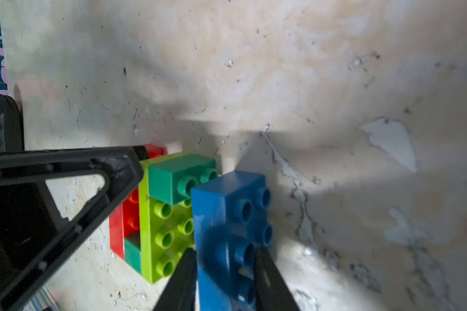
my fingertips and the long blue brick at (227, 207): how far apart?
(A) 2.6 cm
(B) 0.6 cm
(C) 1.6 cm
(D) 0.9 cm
(A)
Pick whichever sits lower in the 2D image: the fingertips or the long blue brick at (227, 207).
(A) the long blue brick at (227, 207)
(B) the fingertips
(B)
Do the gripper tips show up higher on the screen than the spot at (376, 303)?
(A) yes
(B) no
(A)
